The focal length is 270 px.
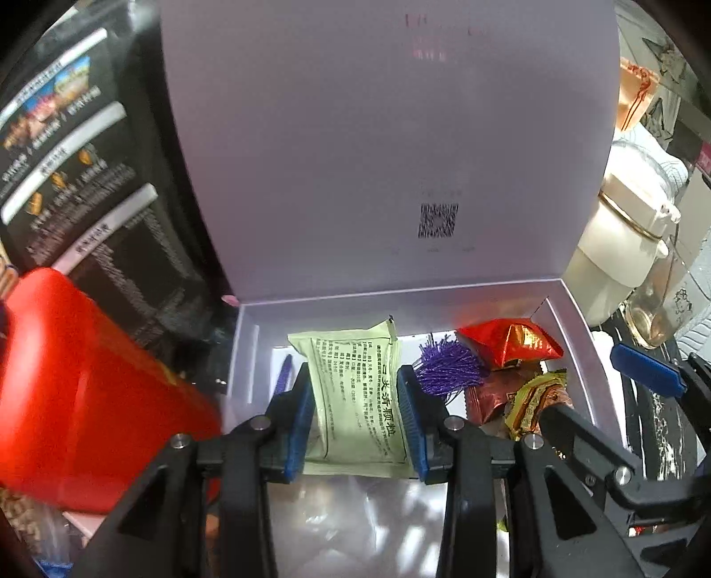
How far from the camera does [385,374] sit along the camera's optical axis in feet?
0.36

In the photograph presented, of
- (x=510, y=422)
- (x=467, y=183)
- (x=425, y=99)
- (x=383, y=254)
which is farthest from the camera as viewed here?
(x=510, y=422)

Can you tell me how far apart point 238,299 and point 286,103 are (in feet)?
0.29

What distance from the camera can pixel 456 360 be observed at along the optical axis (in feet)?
0.53

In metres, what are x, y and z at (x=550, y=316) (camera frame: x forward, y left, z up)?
(0.143, -0.127, -0.010)

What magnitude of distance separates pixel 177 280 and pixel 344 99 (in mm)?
137

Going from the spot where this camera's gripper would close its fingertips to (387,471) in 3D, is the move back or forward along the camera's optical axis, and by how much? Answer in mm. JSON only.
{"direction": "back", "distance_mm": 35}

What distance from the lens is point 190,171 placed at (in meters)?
0.07

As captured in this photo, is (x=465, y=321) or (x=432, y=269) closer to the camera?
(x=432, y=269)

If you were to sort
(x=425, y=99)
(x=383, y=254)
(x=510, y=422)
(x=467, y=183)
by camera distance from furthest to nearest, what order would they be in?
1. (x=510, y=422)
2. (x=383, y=254)
3. (x=467, y=183)
4. (x=425, y=99)

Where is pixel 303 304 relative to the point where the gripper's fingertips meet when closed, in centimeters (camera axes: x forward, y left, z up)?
(-0.4, 2.4, 3.3)

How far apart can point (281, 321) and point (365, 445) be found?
0.07m

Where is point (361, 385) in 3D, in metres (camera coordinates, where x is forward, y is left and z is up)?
(0.104, -0.003, -0.033)

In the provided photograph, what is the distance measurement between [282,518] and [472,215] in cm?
19.1

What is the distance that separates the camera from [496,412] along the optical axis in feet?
0.45

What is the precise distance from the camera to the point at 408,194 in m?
0.09

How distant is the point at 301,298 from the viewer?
0.405 ft

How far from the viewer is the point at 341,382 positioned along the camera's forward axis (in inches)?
4.03

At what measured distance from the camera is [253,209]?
8.6cm

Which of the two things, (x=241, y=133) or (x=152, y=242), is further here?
(x=152, y=242)

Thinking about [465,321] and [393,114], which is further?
[465,321]

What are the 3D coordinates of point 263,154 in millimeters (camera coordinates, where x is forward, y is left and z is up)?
(72, 28, 45)

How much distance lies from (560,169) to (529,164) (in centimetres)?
1.7

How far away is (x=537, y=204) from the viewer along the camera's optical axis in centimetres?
8.8

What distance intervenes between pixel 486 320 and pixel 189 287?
0.611 ft

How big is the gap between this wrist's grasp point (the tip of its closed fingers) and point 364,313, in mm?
29

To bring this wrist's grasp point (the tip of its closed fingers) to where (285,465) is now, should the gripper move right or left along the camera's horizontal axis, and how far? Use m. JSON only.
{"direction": "left", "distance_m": 0.018}
